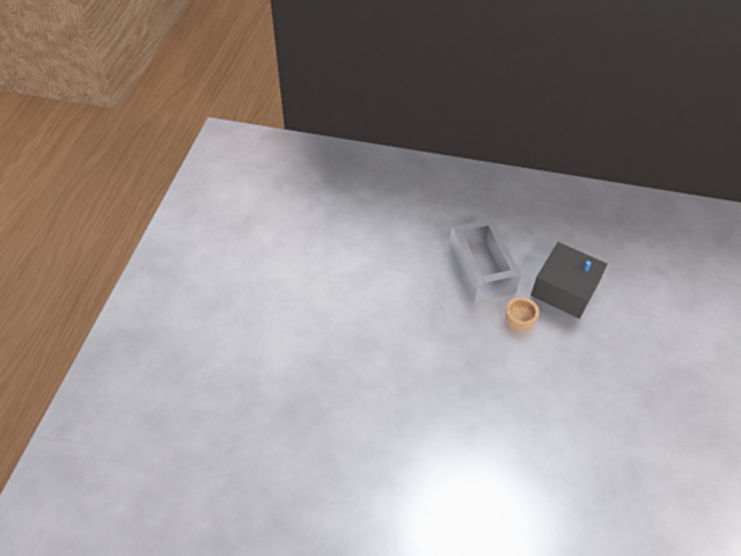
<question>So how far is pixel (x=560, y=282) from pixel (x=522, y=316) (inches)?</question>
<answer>2.2 inches</answer>
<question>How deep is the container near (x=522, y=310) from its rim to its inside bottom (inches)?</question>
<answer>0.5 inches</answer>
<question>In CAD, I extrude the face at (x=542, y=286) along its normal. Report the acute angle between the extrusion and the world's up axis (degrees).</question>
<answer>89 degrees</answer>
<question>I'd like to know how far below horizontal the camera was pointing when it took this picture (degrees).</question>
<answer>53 degrees</answer>
